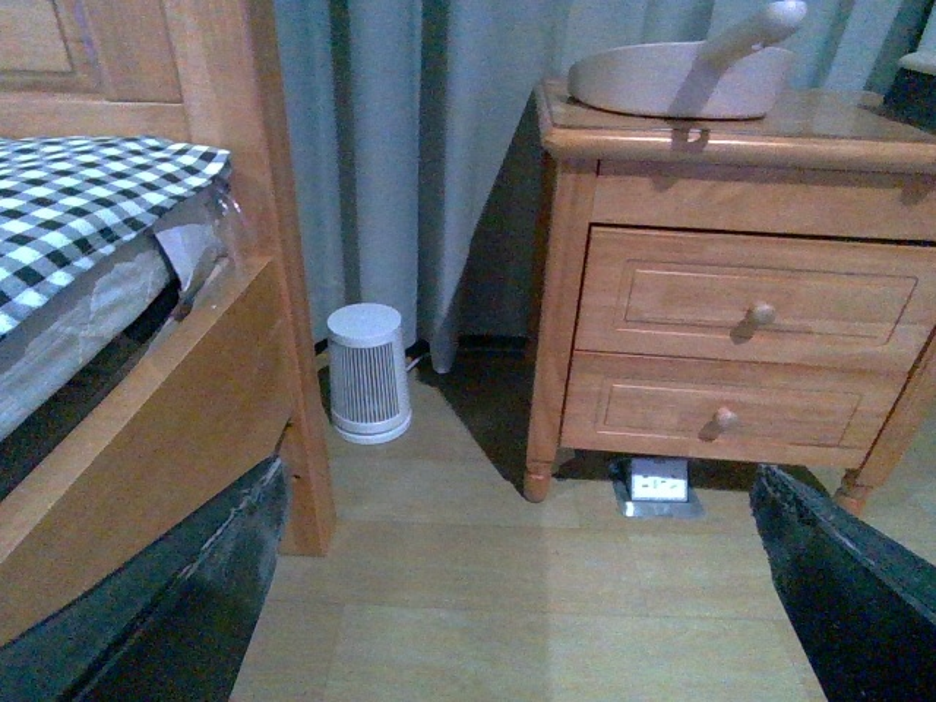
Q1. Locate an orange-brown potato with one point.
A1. No orange-brown potato in view, so I can't say.

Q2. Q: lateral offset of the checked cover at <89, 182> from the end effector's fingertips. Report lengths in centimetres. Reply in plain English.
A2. The arm's lateral step to align the jaws with the checked cover at <89, 182> is 24.7 centimeters to the left.

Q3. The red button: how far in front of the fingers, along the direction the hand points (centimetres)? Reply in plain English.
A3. There isn't a red button in this view.

